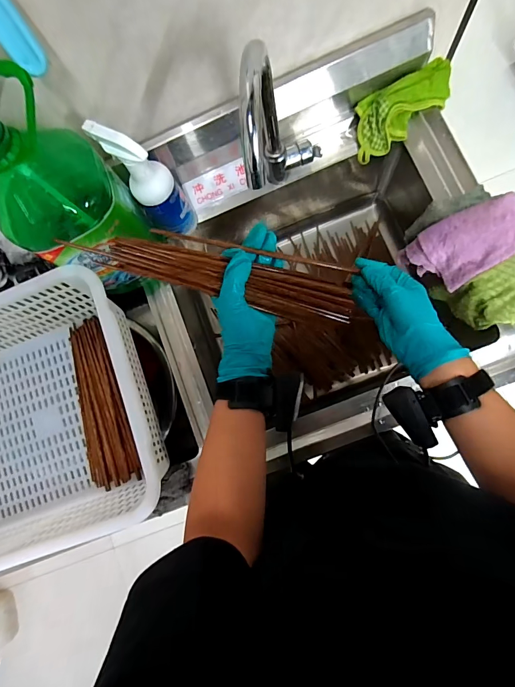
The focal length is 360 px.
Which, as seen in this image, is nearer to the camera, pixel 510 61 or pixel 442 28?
pixel 442 28

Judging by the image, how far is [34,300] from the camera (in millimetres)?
556

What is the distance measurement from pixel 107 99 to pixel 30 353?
17.50 inches

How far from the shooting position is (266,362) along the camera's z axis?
429 mm

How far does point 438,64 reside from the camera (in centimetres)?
62.0

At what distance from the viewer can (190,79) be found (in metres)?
0.527

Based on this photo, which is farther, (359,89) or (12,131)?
(359,89)

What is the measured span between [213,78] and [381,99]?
11.85 inches

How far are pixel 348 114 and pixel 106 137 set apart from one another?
1.452 feet

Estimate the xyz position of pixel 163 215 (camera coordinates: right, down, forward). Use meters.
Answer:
(-0.159, -0.217, 0.605)

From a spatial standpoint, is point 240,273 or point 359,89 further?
point 359,89

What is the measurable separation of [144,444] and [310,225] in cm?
66.2

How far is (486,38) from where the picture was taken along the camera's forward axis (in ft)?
4.815

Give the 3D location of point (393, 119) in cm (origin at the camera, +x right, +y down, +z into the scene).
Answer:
(24.5, -40.3, 64.3)

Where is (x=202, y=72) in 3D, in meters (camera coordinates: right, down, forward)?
(-0.080, -0.394, 0.520)

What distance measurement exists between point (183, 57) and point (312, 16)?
20.0cm

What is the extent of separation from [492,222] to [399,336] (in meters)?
0.326

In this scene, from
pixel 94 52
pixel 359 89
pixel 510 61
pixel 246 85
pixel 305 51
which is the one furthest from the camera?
pixel 510 61

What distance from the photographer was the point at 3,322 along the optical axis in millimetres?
586

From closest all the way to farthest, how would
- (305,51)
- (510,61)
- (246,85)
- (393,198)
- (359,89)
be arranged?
(246,85) → (305,51) → (359,89) → (393,198) → (510,61)

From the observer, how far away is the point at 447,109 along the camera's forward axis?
5.588 feet

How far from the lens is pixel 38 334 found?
65.2 centimetres

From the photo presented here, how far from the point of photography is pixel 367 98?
64.2cm
